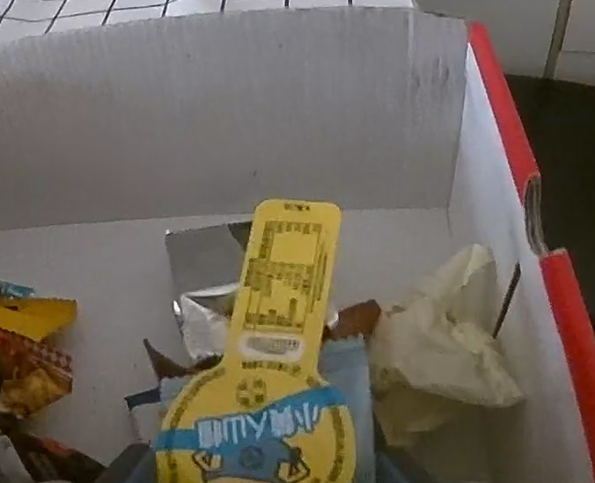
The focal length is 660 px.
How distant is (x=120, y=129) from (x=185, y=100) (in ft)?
0.110

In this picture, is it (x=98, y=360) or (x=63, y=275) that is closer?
(x=98, y=360)

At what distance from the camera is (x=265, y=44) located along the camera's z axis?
253 mm

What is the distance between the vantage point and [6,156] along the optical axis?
0.940 feet

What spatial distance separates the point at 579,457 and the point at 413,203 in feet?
0.616

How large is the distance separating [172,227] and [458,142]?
0.462ft

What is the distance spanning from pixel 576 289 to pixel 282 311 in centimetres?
7.8

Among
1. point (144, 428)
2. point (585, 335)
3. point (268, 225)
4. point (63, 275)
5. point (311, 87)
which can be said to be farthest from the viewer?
point (63, 275)

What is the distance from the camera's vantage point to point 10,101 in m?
0.266

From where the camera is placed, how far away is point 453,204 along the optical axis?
301mm

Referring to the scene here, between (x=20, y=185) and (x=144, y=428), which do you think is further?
(x=20, y=185)

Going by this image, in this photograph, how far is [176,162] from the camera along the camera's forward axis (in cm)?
29.6

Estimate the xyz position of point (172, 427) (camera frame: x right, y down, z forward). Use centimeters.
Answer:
(-3.2, 4.7, 16.0)

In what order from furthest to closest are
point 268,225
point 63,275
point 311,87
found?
point 63,275 → point 311,87 → point 268,225

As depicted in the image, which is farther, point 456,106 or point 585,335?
point 456,106

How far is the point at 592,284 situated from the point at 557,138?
251 mm

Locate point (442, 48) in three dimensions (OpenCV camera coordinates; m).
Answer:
(0.058, -0.078, 0.251)

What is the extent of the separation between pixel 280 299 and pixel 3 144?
0.181m

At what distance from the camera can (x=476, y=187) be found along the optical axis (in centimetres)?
24.9

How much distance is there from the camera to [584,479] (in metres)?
0.134

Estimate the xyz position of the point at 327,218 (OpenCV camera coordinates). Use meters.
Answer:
(0.009, -0.007, 0.185)

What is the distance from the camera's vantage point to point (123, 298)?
0.289m

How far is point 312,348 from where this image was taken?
6.57 inches
